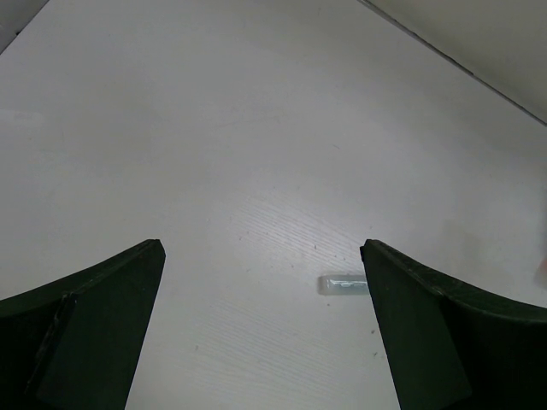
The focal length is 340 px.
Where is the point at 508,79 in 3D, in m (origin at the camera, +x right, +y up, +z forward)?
(0.423, 0.237, 0.599)

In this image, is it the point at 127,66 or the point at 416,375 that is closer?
the point at 416,375

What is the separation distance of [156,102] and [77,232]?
17.4 cm

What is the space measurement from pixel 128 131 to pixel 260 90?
0.177 m

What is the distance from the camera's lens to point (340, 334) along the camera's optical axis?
41.0 centimetres

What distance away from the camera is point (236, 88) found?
43.7cm

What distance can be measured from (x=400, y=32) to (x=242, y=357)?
0.560 m

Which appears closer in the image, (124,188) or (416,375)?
(416,375)

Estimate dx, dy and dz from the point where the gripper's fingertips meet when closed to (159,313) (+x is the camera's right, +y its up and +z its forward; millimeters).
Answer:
(-117, -93, 202)

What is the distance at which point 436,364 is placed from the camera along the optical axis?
0.280ft

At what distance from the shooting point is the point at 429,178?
0.510 metres

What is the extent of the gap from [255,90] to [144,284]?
37.1 centimetres

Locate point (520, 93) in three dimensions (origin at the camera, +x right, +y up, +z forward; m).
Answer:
(0.456, 0.217, 0.618)

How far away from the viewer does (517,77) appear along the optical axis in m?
0.592

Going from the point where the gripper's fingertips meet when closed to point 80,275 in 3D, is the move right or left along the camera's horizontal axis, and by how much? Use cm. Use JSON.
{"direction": "left", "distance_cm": 5.3}

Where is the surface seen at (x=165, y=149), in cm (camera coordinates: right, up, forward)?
(-12.9, 7.0, 39.0)

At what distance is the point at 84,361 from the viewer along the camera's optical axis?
89mm

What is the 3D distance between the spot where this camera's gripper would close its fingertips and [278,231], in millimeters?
264

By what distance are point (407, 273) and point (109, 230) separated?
1.084ft

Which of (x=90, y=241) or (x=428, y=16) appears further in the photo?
(x=428, y=16)

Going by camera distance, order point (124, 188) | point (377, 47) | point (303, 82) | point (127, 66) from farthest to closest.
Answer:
point (377, 47) → point (303, 82) → point (127, 66) → point (124, 188)

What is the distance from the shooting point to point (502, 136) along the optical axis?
58.7 centimetres

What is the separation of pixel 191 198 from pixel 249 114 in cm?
13.5

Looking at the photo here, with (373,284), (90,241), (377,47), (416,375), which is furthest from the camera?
(377,47)

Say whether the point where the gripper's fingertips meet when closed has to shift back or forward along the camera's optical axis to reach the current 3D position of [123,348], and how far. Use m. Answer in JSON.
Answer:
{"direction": "back", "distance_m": 0.038}

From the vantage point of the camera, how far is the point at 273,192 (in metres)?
0.422

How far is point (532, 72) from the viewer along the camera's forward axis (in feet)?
1.884
